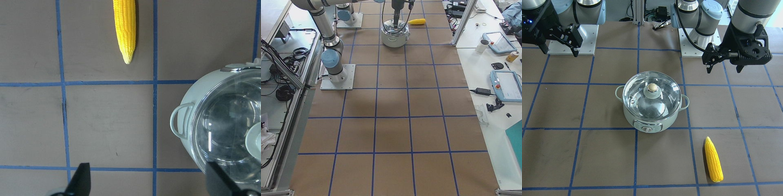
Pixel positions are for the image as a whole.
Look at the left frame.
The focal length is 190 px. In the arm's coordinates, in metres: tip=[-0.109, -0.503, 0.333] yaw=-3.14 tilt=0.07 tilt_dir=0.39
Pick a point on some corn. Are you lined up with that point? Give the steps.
Corn: pixel (125, 28)
Spot straight below the gripper: (144, 103)
Error right in the picture: about -0.045 m
Error up in the picture: about 0.180 m
Picture right, in the arm's axes = (cos(yaw), sin(yaw)) = (cos(-3.14), sin(-3.14)) = (-1.000, -0.002)
Picture up, in the arm's axes = (-sin(yaw), cos(yaw)) = (0.002, -1.000)
Move = error right * picture right + error up * picture up = -0.045 * (-1.000, -0.002) + 0.180 * (0.002, -1.000) = (0.045, -0.180) m
Goal = tip + move = (-0.109, -0.503) + (0.045, -0.180) = (-0.064, -0.683) m
Distance to move = sqrt(0.045^2 + (-0.180)^2) = 0.186 m
Lined up (within 0.02 m)? 0.186 >= 0.02, so no
